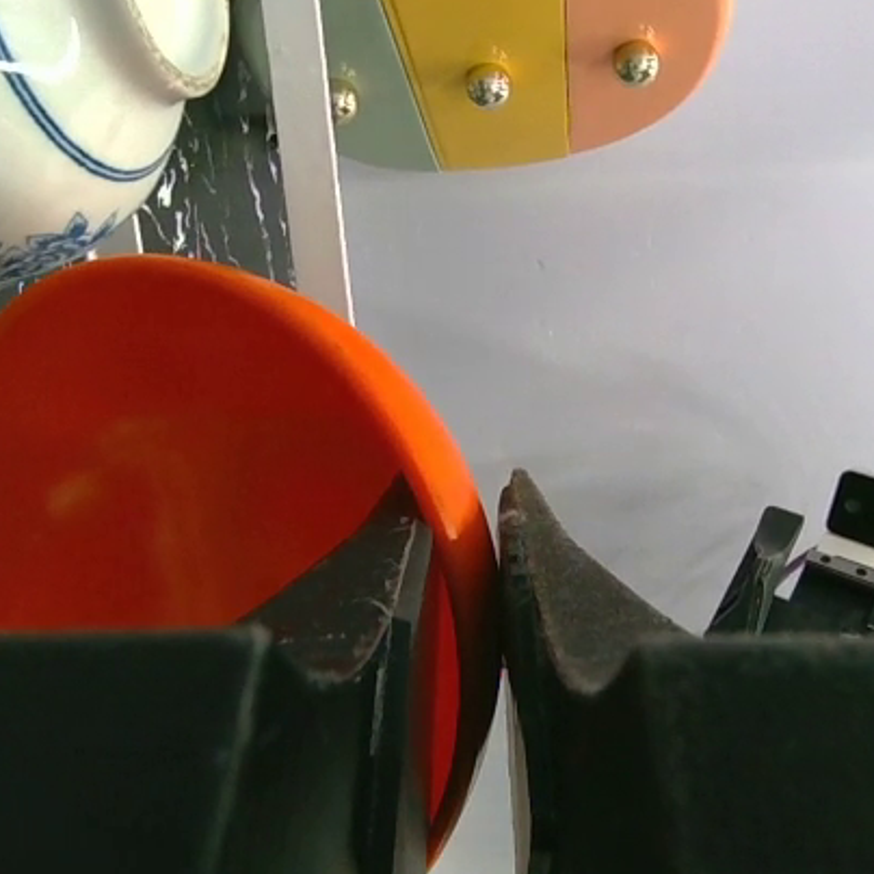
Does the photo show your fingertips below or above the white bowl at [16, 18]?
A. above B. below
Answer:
B
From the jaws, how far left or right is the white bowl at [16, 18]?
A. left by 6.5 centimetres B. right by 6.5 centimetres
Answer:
A
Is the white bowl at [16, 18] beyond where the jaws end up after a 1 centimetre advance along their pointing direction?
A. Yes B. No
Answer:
A
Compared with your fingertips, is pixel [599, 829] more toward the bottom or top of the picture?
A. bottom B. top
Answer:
A
